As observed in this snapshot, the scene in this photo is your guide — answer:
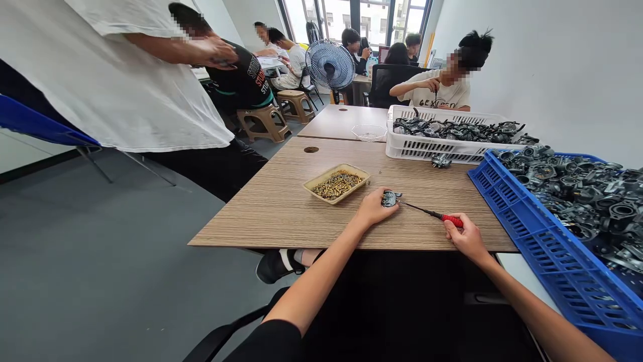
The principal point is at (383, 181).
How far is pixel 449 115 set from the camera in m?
0.891

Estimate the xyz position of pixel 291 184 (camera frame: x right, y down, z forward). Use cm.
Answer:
(-29.4, 1.3, 51.1)

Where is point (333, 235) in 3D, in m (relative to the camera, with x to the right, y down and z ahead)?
(-0.122, 0.175, 0.389)

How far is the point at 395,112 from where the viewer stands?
2.727ft

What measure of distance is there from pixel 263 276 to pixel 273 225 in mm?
201

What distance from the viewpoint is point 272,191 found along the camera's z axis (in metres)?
0.483

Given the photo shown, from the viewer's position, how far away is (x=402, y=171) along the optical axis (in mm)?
661

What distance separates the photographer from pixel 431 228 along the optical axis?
42.9cm

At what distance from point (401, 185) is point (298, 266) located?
44.5 cm

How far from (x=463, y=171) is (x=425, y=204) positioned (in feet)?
1.049

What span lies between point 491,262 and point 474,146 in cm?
49.9

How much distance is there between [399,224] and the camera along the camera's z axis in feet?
1.404

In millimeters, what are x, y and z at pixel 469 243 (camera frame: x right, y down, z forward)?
(190, 181, 353)

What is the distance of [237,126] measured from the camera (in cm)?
188.6

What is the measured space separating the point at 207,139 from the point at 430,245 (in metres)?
0.969

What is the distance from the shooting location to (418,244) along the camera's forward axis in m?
0.393

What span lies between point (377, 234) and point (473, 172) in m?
0.459

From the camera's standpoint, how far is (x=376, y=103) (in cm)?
169.4
